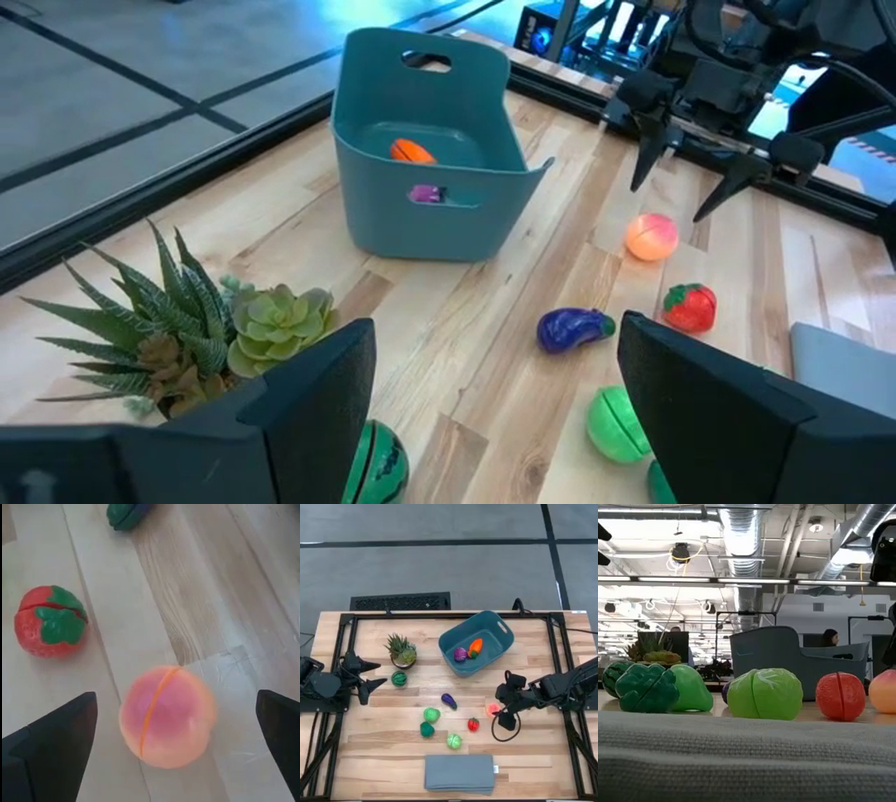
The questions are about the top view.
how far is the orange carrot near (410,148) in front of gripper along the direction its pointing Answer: approximately 42.6 centimeters
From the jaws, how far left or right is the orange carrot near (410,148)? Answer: 5.9 centimeters to the left
